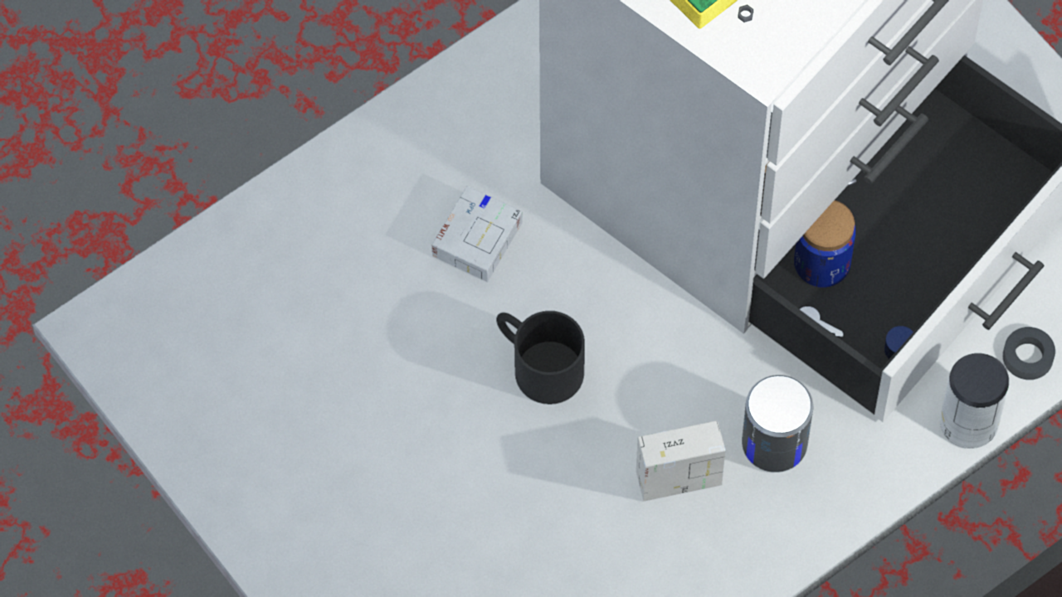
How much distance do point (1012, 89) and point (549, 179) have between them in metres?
0.537

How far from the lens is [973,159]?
14.982 feet

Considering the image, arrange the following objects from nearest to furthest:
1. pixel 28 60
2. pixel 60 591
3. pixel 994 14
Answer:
pixel 994 14, pixel 60 591, pixel 28 60

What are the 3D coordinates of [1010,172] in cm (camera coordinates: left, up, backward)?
(-55.2, 14.5, -455.9)

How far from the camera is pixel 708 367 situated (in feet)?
14.656

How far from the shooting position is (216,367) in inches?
175.99

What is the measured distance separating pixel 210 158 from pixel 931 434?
5.073ft

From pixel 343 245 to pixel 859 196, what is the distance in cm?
59.4

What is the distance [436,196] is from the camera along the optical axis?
4.561 meters

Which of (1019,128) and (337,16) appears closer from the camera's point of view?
(1019,128)

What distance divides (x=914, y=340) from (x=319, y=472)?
67.7 cm

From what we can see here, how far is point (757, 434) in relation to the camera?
14.209 ft

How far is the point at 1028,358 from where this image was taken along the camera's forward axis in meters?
4.470

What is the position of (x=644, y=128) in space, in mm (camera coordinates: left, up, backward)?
(-121, 182, -4244)

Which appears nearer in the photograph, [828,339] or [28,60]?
[828,339]

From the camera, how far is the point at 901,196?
4.546 m

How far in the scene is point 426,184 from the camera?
4.567 m
